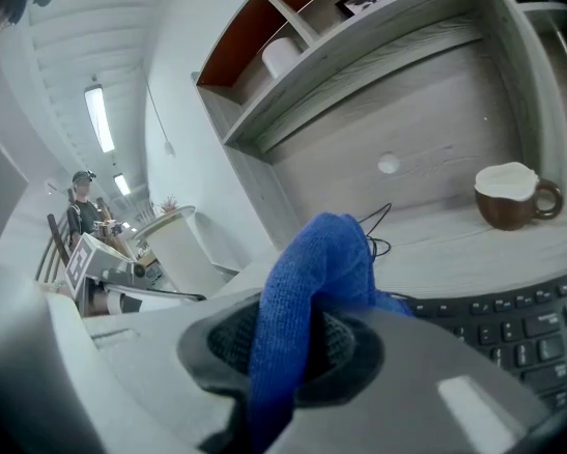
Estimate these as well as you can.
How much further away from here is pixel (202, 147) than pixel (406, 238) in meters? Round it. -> 0.55 metres
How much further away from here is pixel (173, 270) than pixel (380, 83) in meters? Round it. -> 0.68 metres
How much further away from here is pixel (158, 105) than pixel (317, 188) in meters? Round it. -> 0.48 metres
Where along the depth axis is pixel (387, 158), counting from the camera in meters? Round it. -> 0.28 metres
